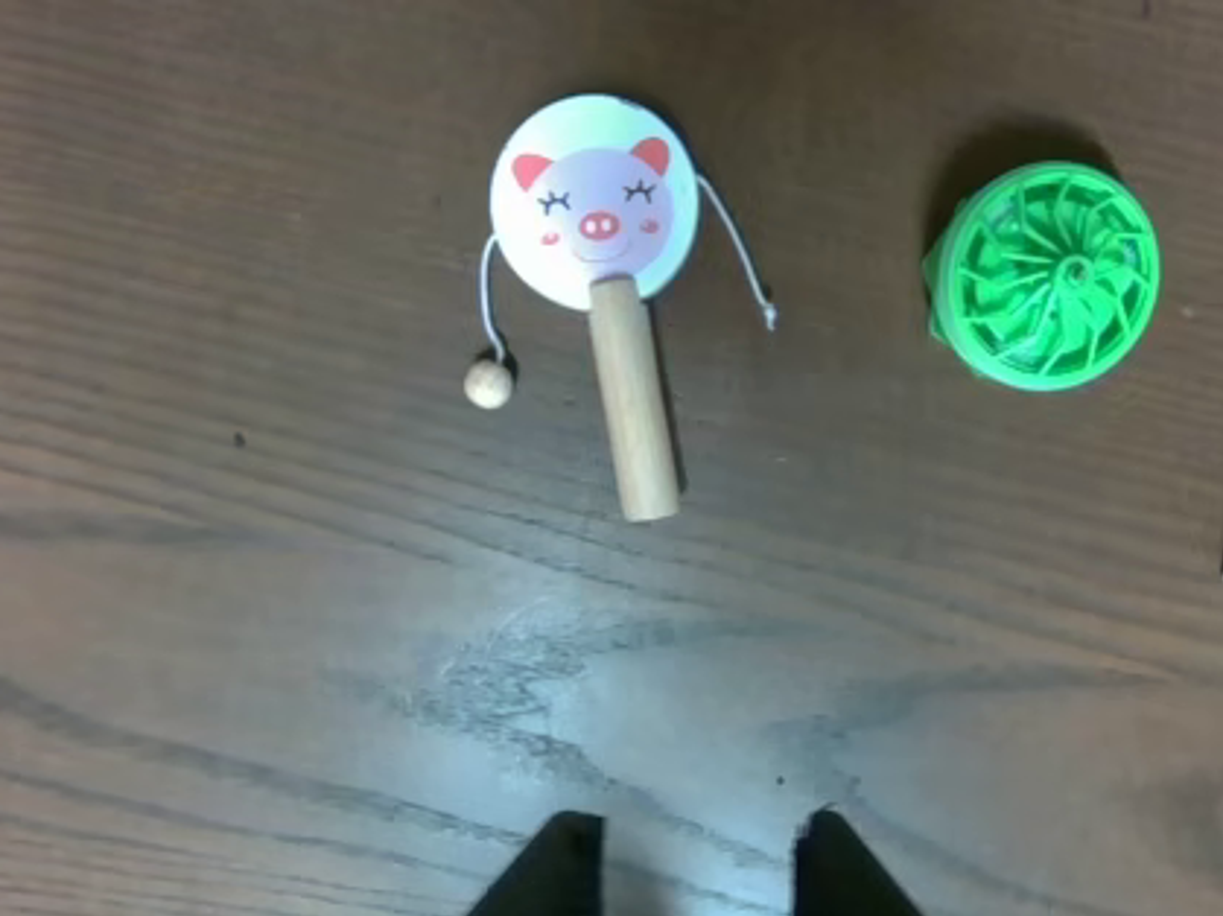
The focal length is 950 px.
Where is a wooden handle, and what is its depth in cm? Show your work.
Position in the image: (620, 310)
Endpoints: (611, 278), (653, 516)
Span in the image = sqrt((653 - 611)^2 + (516 - 278)^2) = 242 px
Real span ≈ 5.9 cm
Depth = focal length * real span / span in the image = 950 * 5.9 / 242 = 23.2 cm
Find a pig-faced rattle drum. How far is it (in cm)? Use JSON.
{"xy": [599, 185], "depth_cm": 22.5}
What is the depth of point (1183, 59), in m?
0.232
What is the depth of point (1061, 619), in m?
0.260
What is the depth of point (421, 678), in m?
0.259
